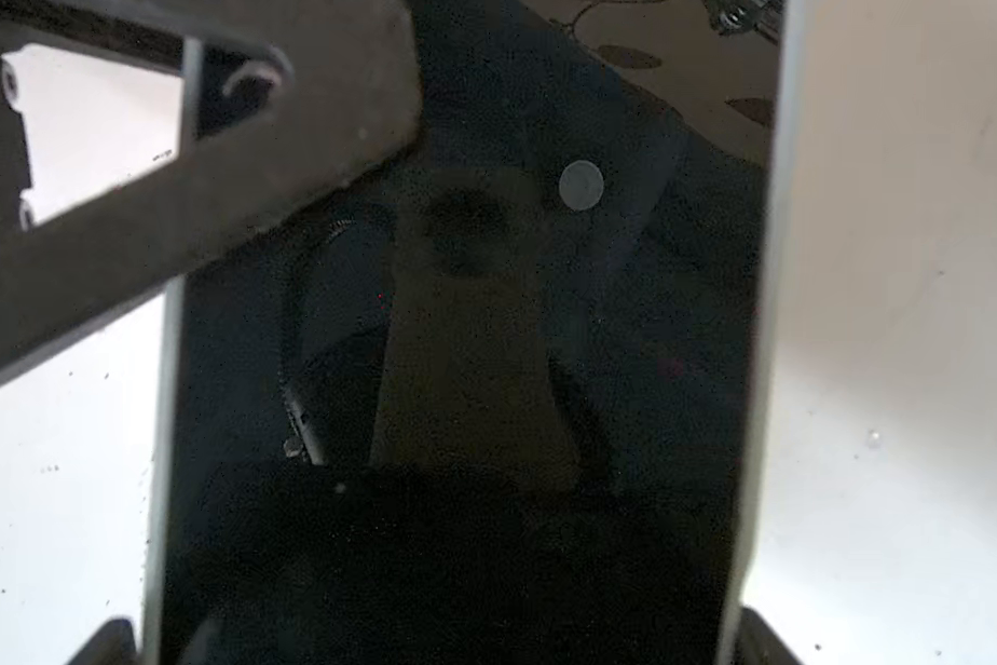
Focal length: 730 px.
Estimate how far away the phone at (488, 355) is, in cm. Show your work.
Actual size ≈ 7.3 cm
Edges: (170, 327), (761, 380)
Size in pixels = sqrt((761 - 170)^2 + (380 - 327)^2) = 593 px
Depth = focal length * actual size / size in pixels = 730 * 7.3 / 593 = 9.0 cm
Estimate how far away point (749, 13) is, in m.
0.09
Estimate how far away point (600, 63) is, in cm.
8.8
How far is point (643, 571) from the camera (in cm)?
8.8
